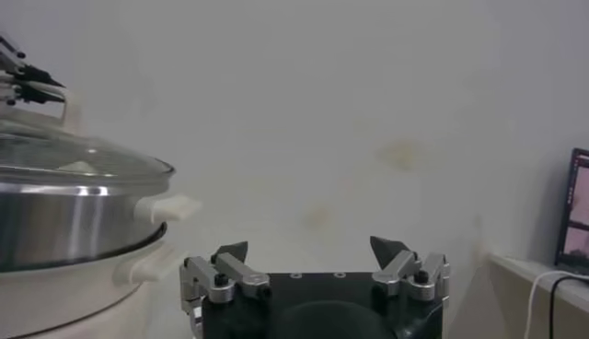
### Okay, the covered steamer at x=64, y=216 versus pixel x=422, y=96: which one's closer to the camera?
the covered steamer at x=64, y=216

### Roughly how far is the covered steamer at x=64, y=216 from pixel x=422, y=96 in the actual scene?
about 649 mm

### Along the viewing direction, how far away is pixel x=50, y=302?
about 232 mm

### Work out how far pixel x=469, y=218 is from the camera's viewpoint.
about 664 mm

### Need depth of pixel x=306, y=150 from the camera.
about 659 mm

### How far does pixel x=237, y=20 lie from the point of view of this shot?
about 645 mm

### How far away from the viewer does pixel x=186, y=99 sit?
about 659 mm

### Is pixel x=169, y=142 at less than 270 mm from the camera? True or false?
false

